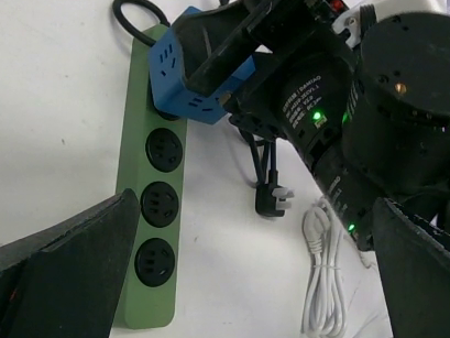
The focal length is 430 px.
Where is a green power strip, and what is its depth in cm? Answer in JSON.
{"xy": [152, 167], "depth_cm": 34.5}
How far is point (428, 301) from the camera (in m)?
0.097
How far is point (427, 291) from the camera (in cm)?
9.7
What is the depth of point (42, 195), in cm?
29.9
